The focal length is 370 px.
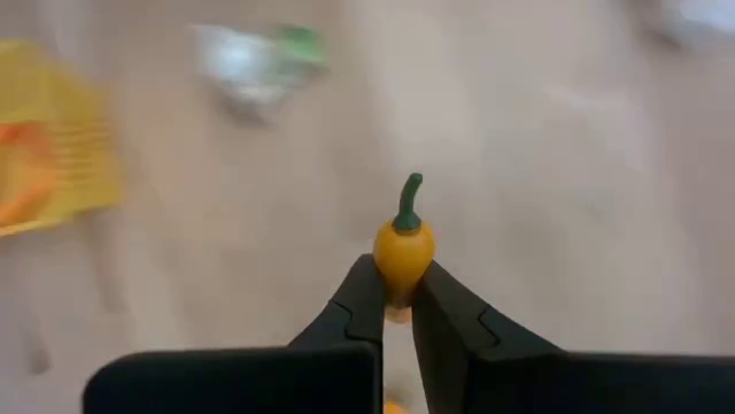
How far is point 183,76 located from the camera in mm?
258

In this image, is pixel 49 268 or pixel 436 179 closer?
pixel 436 179

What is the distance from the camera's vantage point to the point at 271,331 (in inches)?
10.27

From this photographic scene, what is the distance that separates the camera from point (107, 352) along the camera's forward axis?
0.955 feet

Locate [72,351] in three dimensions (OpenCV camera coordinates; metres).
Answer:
(-0.240, 0.115, 0.298)

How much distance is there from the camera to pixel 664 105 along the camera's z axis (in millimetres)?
202

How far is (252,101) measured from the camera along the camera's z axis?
9.30 inches

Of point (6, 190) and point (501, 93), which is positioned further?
point (6, 190)

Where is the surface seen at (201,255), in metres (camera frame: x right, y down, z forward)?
(-0.120, 0.034, 0.267)

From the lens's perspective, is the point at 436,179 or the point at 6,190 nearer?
the point at 436,179

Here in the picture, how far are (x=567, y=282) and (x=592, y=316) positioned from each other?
0.97 inches

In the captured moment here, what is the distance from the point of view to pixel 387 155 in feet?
0.77

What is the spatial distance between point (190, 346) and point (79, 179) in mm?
139

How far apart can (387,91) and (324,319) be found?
0.19 metres

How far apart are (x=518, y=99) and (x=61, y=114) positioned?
0.950 ft

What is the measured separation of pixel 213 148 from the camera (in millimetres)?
258

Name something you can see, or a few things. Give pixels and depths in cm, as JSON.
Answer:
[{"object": "small yellow-orange pepper", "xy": [402, 244], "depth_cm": 8.8}]

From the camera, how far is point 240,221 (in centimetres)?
25.9
